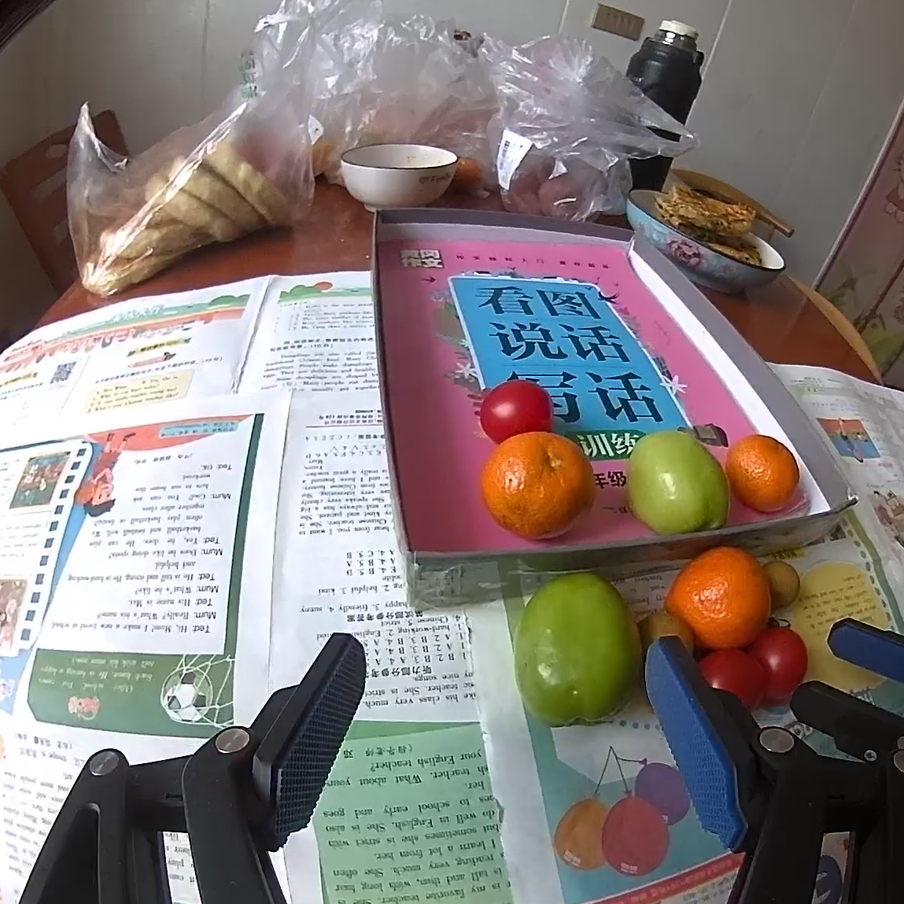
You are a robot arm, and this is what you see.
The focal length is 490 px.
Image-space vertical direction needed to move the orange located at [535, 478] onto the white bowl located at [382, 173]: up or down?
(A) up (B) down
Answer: (A)
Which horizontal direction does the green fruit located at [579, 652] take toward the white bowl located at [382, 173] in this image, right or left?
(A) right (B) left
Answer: (B)
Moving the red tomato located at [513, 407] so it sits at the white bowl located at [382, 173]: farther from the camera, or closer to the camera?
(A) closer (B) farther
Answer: (B)
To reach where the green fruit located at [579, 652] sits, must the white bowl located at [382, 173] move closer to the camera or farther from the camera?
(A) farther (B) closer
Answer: (B)
